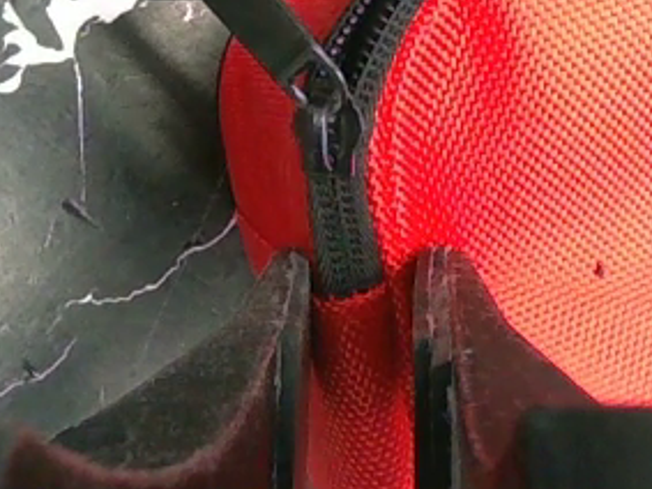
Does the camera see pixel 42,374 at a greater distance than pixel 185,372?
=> Yep
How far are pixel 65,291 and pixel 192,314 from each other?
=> 2.9 centimeters
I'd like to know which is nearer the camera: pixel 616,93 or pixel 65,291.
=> Pixel 616,93
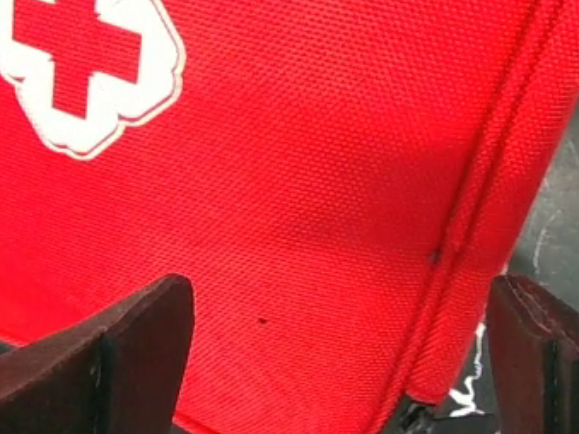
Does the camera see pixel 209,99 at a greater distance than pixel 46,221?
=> Nope
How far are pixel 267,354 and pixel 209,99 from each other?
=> 8.0 centimeters
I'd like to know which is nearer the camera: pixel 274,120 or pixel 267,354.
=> Pixel 274,120
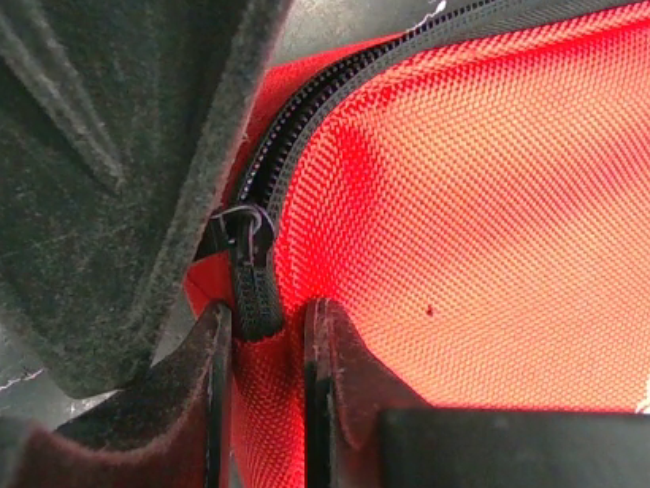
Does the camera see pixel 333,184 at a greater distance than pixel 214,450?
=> Yep
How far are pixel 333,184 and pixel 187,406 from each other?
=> 6.5 centimeters
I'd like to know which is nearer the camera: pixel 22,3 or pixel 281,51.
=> Pixel 22,3
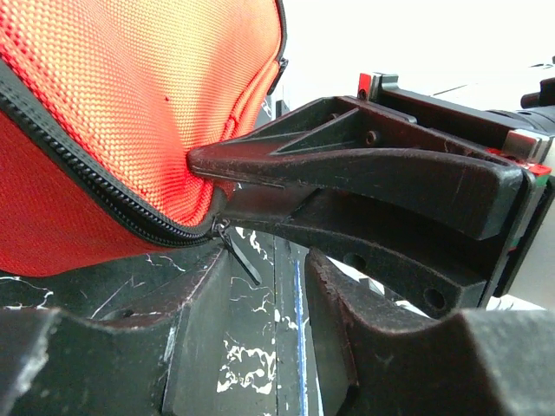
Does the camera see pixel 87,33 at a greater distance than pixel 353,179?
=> Nope
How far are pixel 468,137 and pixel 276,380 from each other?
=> 30.8 centimeters
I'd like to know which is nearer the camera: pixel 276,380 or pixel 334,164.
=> Pixel 334,164
